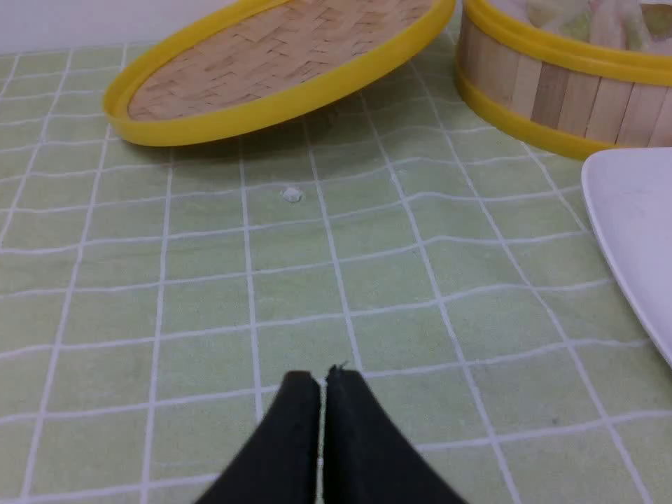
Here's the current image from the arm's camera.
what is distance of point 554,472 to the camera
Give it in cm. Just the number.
25.2

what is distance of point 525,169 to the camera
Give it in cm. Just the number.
40.9

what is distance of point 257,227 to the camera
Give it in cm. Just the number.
37.1

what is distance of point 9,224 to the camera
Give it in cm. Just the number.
37.5

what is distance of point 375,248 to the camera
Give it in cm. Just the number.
35.2

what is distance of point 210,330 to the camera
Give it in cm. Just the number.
31.1

